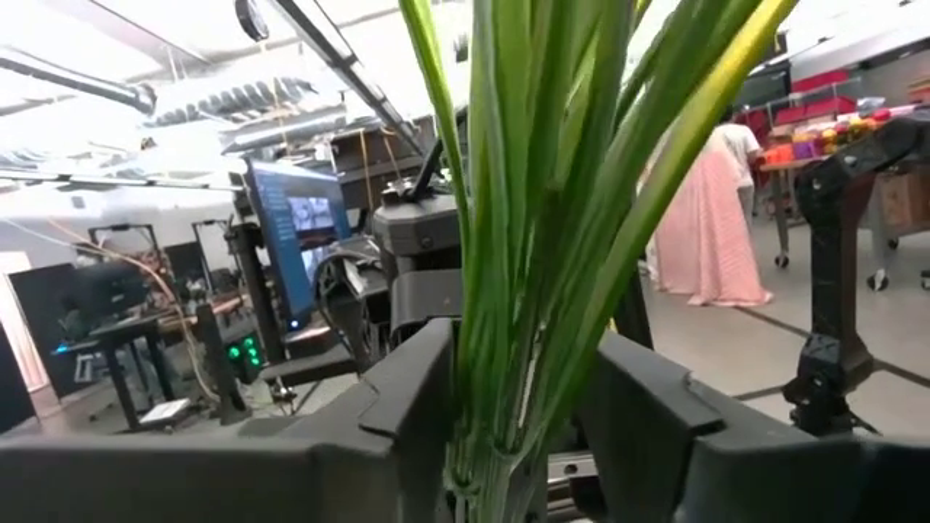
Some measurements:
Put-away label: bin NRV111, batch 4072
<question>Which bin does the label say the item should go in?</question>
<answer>The label says it should go in bin NRV111.</answer>
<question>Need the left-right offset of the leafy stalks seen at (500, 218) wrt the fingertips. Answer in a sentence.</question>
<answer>To line the gripper up with the leafy stalks seen at (500, 218), it needs to move 0.004 m to the left.</answer>
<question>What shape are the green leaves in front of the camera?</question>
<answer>They are long, narrow and blade-like.</answer>
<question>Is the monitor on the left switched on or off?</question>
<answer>Switched on</answer>
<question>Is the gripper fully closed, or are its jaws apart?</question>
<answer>Jaws apart, around green stalks</answer>
